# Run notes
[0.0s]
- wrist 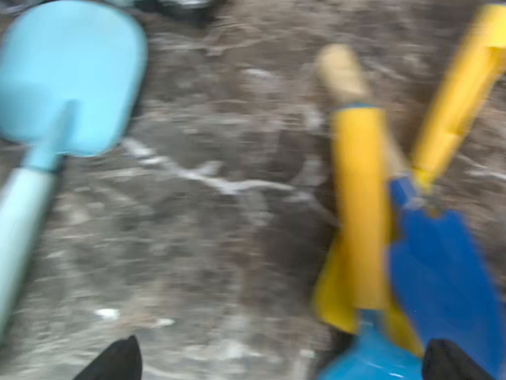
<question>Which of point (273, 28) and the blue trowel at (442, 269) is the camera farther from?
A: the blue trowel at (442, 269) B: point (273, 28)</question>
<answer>B</answer>
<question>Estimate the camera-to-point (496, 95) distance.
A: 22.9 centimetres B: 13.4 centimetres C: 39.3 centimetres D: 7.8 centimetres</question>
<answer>A</answer>
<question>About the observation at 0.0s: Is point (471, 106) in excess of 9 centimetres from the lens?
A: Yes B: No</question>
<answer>A</answer>
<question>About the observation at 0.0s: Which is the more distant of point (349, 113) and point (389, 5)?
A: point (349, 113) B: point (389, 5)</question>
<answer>B</answer>
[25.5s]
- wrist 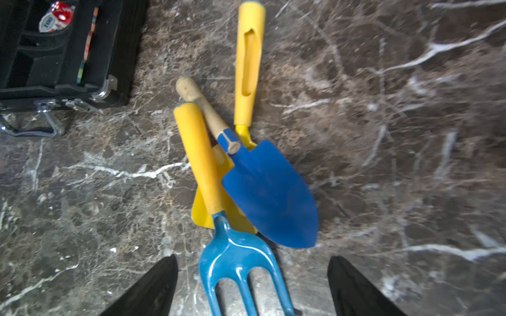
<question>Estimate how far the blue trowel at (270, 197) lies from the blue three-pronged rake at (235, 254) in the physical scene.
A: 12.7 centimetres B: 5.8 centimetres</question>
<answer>B</answer>
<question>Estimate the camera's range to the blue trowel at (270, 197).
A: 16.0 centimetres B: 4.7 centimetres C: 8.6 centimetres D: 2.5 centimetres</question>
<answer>A</answer>
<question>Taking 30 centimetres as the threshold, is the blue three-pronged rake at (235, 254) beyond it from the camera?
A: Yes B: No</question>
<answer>B</answer>
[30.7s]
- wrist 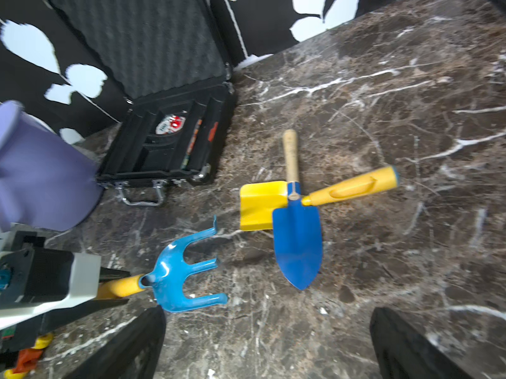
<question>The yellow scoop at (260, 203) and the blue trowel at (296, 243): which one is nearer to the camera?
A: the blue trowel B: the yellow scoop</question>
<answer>A</answer>
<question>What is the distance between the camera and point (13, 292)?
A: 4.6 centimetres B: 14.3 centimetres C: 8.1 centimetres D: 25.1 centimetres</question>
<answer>B</answer>
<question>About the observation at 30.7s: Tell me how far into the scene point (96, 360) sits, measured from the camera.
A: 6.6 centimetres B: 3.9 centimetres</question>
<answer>A</answer>
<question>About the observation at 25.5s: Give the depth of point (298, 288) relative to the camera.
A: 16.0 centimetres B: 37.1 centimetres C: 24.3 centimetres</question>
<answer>A</answer>
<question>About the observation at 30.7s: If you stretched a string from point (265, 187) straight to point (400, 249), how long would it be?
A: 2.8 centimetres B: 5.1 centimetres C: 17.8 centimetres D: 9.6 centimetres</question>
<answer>C</answer>
